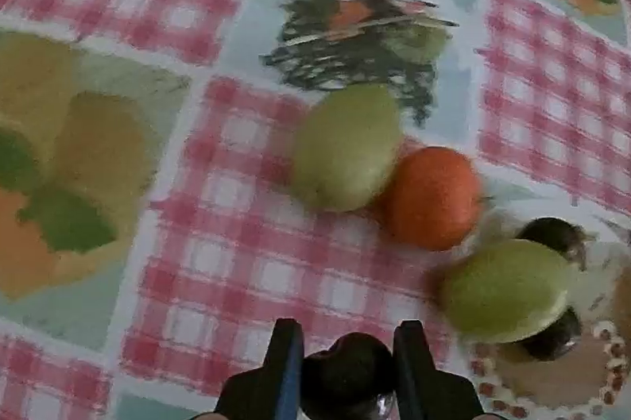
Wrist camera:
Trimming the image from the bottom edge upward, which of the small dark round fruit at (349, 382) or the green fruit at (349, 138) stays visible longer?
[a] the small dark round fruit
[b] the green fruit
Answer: [b] the green fruit
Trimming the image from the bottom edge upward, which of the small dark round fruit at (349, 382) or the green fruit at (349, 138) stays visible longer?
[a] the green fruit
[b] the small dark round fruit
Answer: [a] the green fruit
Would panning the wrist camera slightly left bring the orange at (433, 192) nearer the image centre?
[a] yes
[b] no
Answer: [b] no
